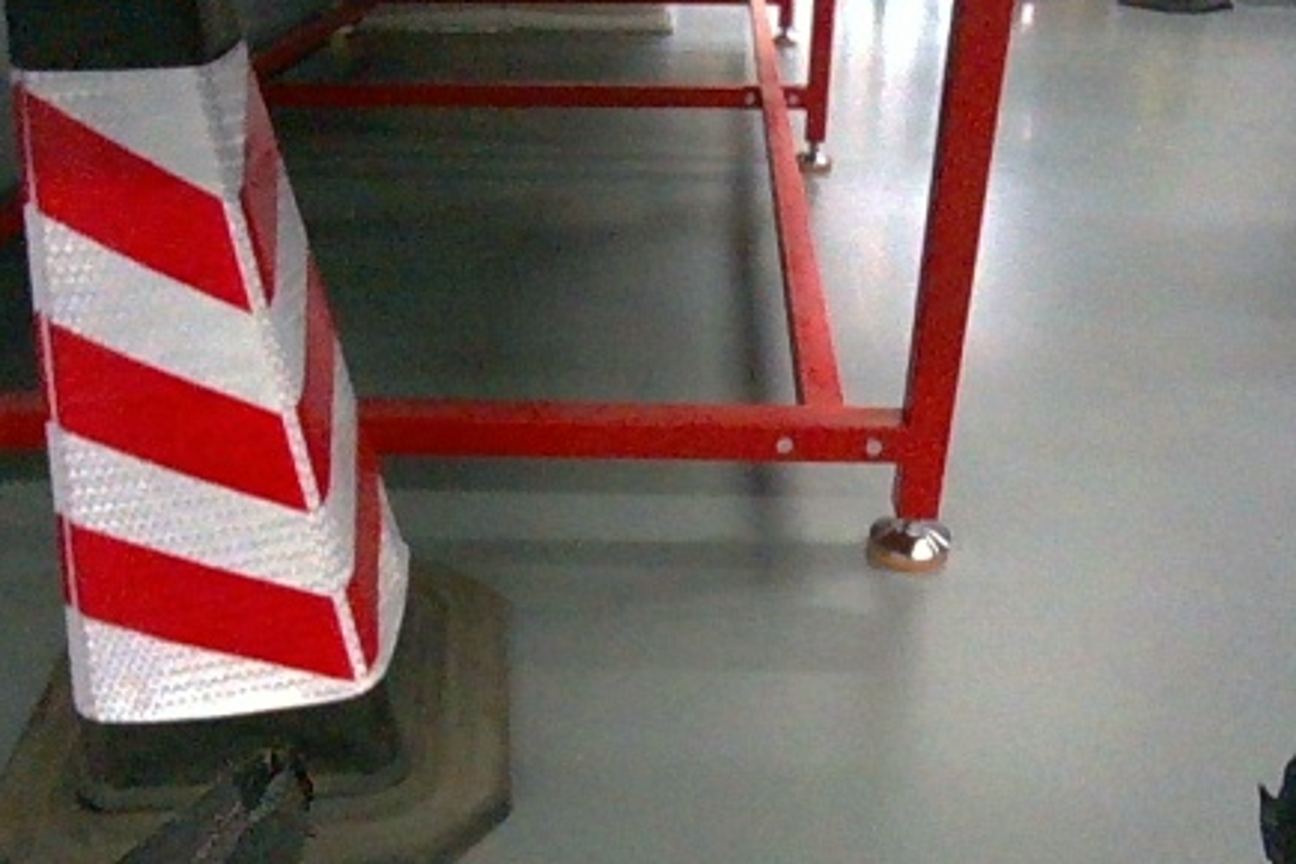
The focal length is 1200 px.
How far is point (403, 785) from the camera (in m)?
0.854
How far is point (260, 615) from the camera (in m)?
0.792
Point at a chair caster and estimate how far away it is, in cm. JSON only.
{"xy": [907, 546], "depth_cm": 114.3}
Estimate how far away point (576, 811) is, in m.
0.872
